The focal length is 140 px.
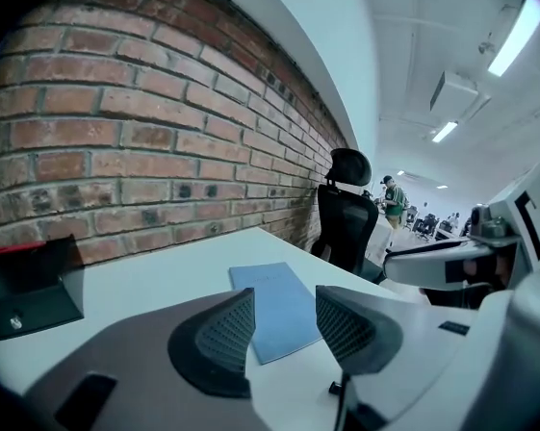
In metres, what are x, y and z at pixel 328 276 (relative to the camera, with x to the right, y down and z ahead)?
(0.159, 0.169, 0.362)

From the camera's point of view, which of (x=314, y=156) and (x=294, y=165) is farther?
(x=314, y=156)

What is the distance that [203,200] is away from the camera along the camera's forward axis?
394 mm

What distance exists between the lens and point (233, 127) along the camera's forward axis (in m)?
0.383

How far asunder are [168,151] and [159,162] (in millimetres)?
31

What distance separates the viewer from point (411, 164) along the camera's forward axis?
2936 millimetres

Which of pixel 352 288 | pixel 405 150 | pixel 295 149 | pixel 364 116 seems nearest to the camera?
pixel 352 288

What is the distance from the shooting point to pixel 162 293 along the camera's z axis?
8.56 inches

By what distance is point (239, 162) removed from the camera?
44.2 centimetres

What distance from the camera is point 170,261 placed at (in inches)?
11.96

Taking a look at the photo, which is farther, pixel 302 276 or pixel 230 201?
pixel 230 201

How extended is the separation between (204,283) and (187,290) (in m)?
0.037

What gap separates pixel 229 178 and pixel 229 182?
1.2cm

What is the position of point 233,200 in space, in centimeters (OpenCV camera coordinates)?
(-12.1, -4.9, 47.8)

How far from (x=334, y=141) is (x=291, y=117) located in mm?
642

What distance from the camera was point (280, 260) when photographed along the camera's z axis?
406 mm

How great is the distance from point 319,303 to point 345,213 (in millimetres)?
746

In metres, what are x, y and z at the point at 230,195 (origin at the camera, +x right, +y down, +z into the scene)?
(-0.127, -0.063, 0.461)

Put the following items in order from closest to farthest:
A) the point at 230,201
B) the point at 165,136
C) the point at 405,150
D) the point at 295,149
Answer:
1. the point at 165,136
2. the point at 230,201
3. the point at 295,149
4. the point at 405,150

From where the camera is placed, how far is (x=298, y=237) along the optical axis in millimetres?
1024

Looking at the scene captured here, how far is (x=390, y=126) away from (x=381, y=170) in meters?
1.799

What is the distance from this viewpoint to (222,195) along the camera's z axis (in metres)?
0.439

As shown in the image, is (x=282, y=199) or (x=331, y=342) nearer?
(x=331, y=342)
